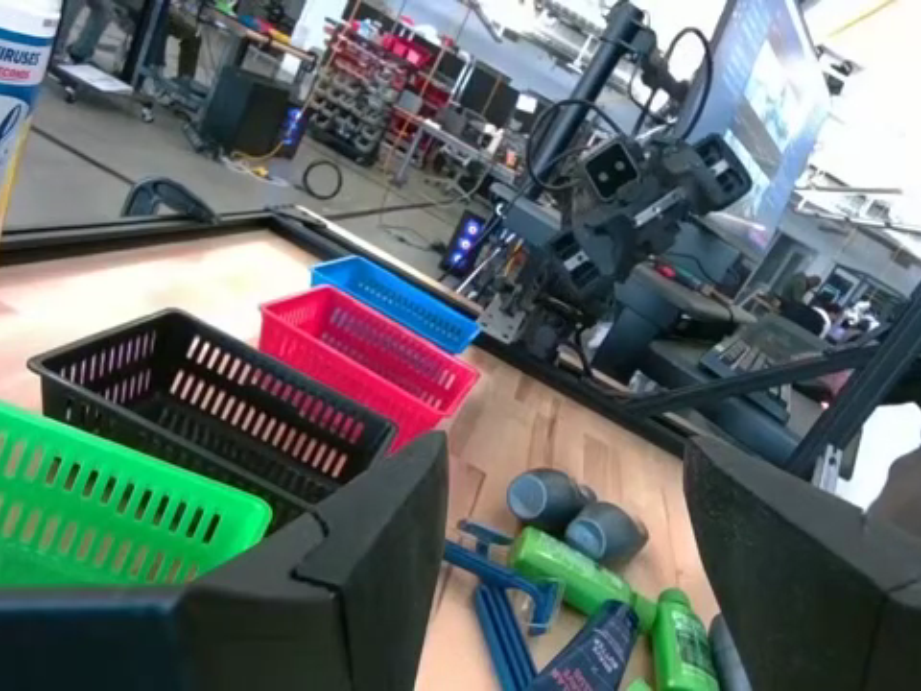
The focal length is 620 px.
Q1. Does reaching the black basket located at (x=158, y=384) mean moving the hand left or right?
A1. left

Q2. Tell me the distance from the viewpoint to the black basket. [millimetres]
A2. 422 millimeters

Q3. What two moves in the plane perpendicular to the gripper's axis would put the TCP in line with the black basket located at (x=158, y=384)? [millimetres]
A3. left by 253 millimeters and down by 109 millimeters

